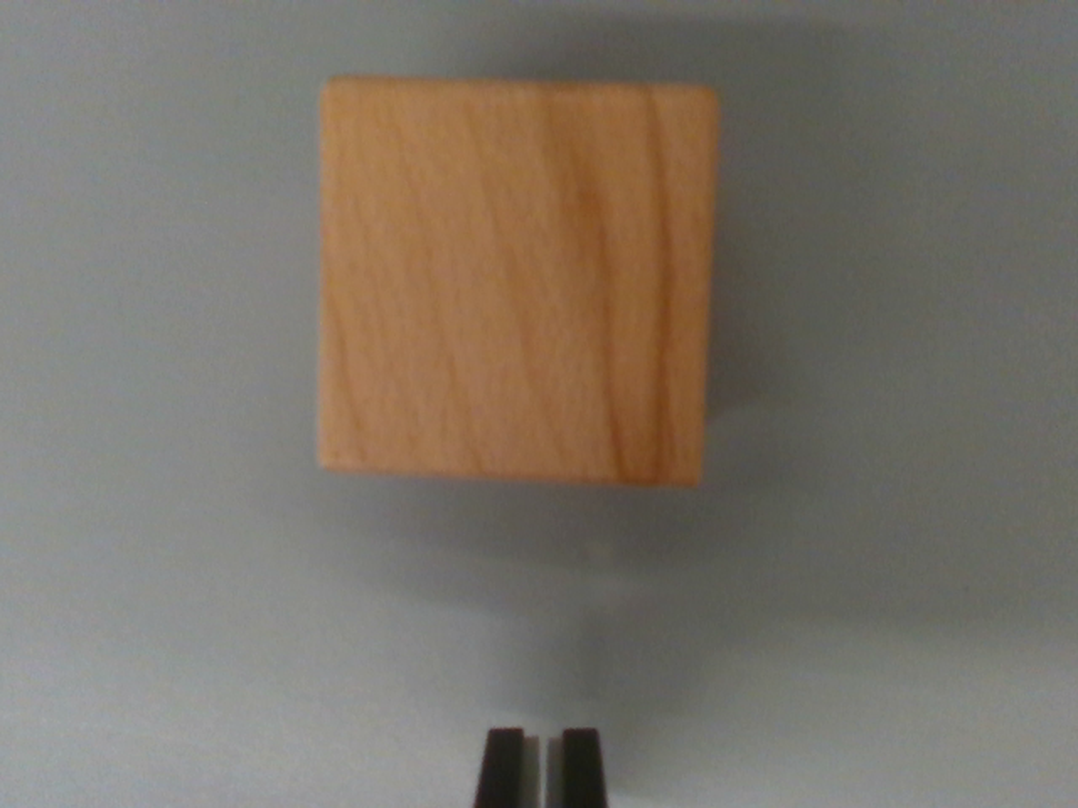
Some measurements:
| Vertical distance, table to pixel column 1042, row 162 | 0 mm |
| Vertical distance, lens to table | 156 mm |
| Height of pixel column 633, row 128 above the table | 41 mm |
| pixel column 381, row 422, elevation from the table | 42 mm |
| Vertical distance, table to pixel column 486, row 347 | 42 mm |
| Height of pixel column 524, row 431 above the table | 42 mm |
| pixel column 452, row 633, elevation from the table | 0 mm |
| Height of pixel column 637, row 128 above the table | 41 mm |
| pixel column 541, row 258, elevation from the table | 42 mm |
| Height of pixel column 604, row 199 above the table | 41 mm |
